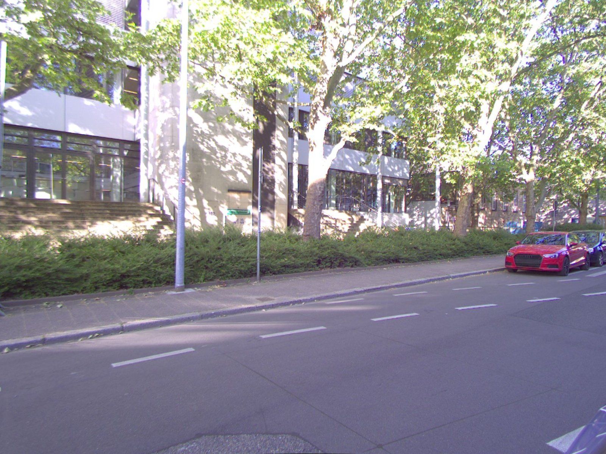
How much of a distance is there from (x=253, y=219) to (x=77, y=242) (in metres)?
10.8

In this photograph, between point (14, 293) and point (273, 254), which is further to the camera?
point (273, 254)

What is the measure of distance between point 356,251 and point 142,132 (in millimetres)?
10591

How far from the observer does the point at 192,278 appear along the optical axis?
28.3ft

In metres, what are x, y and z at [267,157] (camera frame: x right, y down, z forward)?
(-1.81, -3.41, 19.12)

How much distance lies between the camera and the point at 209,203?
17.2m

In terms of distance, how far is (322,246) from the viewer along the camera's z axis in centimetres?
1124

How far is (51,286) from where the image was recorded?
6.91m

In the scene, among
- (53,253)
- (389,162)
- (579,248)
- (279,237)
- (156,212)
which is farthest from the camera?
(389,162)

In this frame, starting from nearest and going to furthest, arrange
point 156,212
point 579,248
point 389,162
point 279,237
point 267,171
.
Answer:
point 279,237
point 579,248
point 156,212
point 267,171
point 389,162

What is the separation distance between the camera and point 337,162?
28753 mm

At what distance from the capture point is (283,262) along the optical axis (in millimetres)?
10051

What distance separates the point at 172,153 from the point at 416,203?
3380 cm

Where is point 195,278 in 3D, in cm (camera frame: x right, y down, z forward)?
(-244, 113, 862)

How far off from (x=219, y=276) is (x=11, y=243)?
435 centimetres

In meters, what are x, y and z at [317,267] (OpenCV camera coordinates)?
(0.41, 1.12, 10.73)

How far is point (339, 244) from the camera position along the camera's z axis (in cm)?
1190

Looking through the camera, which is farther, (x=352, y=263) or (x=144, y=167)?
(x=144, y=167)

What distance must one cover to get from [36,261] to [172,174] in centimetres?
1006

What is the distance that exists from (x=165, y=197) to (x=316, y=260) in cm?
895

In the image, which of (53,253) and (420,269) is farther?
(420,269)

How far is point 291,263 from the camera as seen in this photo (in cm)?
1022

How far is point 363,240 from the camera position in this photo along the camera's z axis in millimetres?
13353
